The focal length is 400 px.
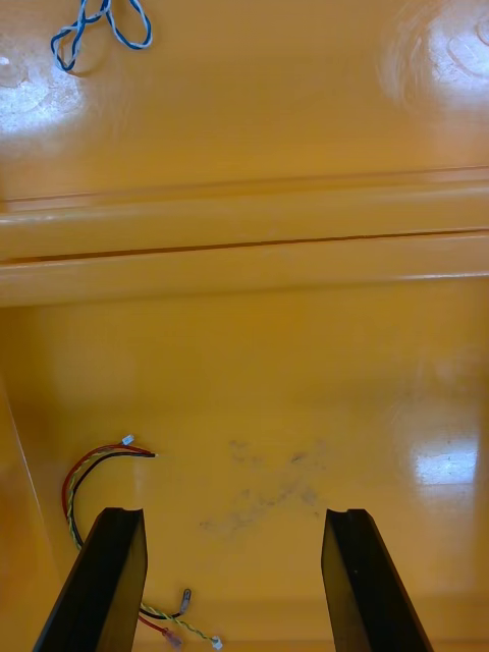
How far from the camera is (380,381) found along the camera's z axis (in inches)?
8.43

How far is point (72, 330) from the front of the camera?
209 mm

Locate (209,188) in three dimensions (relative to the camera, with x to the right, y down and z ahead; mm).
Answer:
(-12, -63, 184)

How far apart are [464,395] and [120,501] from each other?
0.680 feet

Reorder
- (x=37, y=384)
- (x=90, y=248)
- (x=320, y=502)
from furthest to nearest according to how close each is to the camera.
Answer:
(x=320, y=502), (x=37, y=384), (x=90, y=248)

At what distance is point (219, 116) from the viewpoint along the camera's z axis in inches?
6.88

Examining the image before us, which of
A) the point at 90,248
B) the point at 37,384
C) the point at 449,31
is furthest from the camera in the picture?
the point at 37,384

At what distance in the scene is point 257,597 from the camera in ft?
0.87

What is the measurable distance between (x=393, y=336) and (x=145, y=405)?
137mm

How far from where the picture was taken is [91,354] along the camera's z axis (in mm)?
213

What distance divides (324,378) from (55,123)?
0.18 metres

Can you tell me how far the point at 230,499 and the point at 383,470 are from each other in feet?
0.30

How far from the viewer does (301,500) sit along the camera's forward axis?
0.786 feet

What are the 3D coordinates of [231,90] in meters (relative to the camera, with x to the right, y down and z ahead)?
(-0.002, -0.101, 0.171)

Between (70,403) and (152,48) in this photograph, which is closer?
(152,48)

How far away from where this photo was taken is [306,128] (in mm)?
176

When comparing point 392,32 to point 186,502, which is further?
point 186,502

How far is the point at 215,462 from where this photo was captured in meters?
0.23

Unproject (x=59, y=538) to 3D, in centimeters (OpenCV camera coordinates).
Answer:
(-11.3, 13.6, 25.4)

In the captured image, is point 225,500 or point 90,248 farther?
point 225,500

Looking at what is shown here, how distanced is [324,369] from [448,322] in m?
0.07

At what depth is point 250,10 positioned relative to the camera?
162 mm
